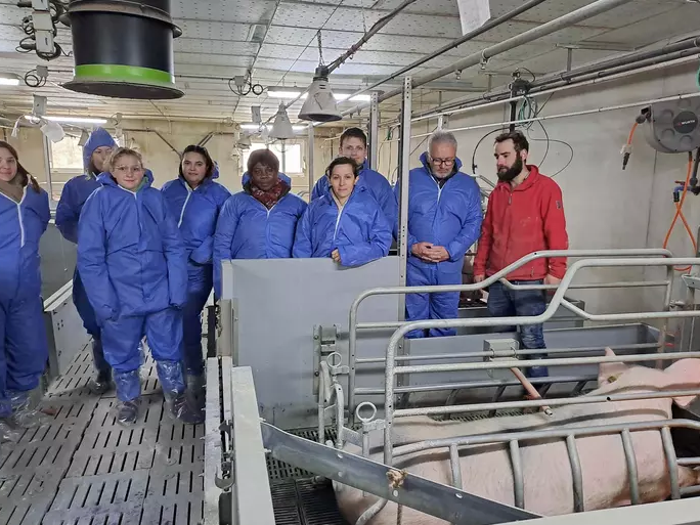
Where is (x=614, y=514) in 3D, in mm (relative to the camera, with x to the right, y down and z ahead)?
(431, 410, 822)

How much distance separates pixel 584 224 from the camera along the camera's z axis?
5140mm

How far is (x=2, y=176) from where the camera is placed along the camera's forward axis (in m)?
2.71

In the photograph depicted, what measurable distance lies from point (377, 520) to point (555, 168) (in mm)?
4859

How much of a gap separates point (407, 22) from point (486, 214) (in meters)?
1.84

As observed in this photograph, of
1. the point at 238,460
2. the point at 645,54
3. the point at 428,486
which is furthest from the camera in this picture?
the point at 645,54

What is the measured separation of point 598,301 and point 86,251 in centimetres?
437

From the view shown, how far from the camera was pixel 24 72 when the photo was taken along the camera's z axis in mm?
6261

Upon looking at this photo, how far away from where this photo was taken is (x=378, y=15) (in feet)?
12.5

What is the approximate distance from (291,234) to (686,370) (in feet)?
6.50

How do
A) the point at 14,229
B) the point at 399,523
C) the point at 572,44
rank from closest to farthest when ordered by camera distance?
the point at 399,523
the point at 14,229
the point at 572,44

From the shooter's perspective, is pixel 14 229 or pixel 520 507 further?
pixel 14 229

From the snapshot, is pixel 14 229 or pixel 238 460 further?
pixel 14 229

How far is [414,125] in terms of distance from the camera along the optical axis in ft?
32.3

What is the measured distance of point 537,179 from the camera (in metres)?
2.71

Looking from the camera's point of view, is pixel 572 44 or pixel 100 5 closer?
pixel 100 5

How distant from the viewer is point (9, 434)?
2718mm

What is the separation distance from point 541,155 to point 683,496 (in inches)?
177

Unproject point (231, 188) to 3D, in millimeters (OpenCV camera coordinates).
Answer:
(-2903, -1812, 12532)

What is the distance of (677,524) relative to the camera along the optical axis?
81 centimetres

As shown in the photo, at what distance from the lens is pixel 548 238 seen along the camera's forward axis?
2.73 metres

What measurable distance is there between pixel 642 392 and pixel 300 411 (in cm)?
151

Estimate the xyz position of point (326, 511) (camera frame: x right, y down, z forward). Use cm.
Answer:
(-9, 96, 196)
